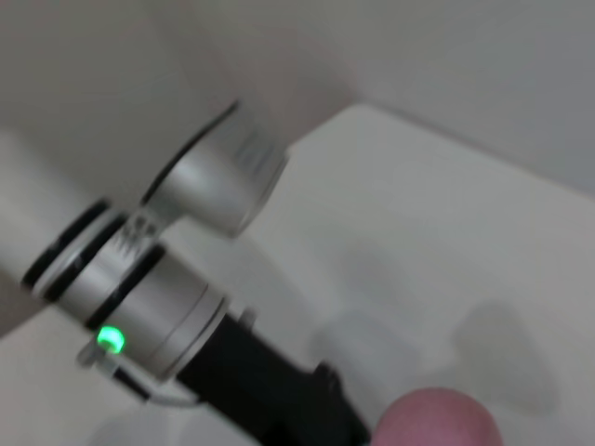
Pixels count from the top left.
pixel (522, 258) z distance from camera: 0.486 m
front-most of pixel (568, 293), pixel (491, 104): pixel (568, 293)
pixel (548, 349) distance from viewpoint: 0.415 m
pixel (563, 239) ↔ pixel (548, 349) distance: 0.113 m
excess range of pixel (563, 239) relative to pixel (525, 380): 0.079 m
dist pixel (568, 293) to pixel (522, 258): 0.052 m
